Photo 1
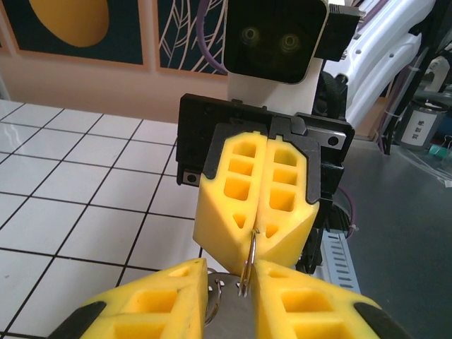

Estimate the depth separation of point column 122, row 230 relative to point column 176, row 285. 35.9 centimetres
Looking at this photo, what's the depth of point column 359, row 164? 62.8 centimetres
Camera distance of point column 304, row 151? 13.2 centimetres
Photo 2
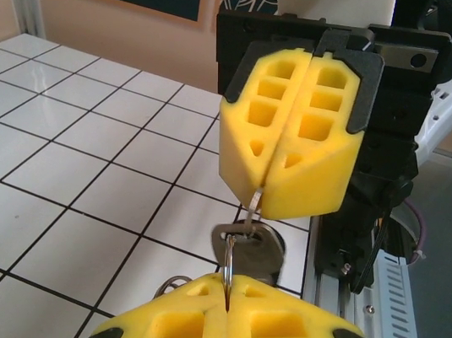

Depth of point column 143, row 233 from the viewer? 40.1 centimetres
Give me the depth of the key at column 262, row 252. 11.4 centimetres
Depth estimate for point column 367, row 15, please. 14.7 centimetres
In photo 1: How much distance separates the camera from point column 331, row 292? 6.9 centimetres
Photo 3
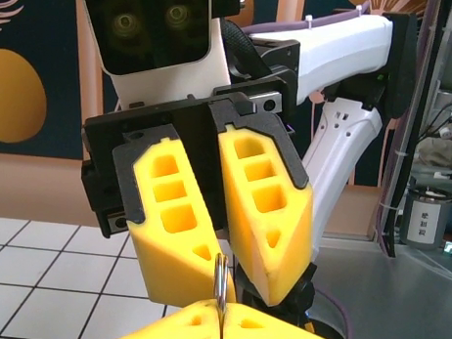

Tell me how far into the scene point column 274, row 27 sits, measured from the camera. 35.0 centimetres
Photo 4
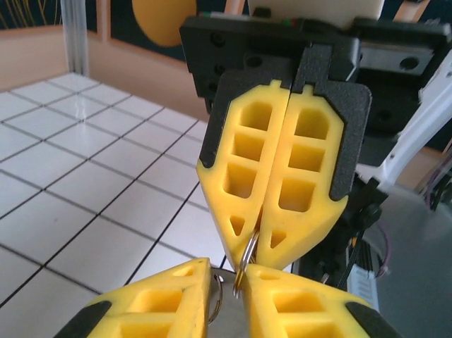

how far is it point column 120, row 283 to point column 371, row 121 33.3 centimetres
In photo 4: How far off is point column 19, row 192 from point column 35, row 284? 16.4 centimetres
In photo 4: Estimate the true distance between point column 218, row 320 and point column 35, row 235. 26.3 centimetres
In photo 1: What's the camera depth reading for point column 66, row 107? 75.8 centimetres
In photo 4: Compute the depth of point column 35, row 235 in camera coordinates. 36.8 centimetres
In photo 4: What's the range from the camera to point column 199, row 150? 62.1 centimetres
